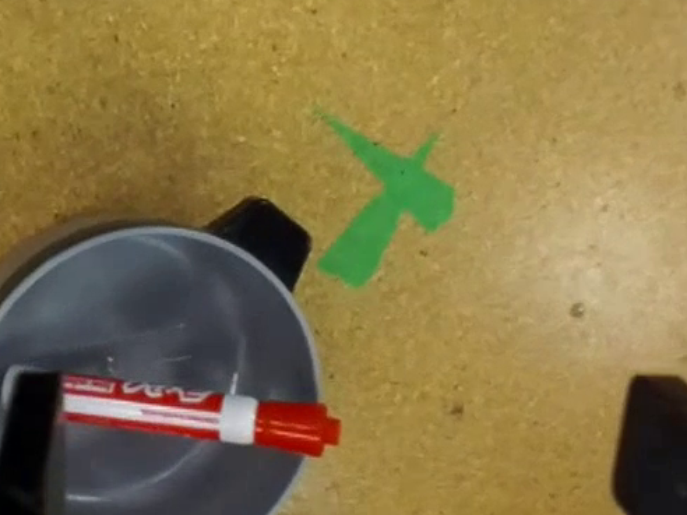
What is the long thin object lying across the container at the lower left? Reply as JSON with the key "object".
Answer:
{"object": "marker"}
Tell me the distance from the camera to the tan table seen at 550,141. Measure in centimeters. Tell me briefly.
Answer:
The depth is 46 centimetres.
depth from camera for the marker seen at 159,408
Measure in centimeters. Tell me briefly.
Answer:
The marker seen at 159,408 sits about 34 centimetres away.
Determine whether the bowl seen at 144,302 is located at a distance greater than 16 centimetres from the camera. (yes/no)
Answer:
Yes.
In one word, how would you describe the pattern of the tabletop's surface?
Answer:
Speckled
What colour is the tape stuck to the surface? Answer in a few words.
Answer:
Bright green
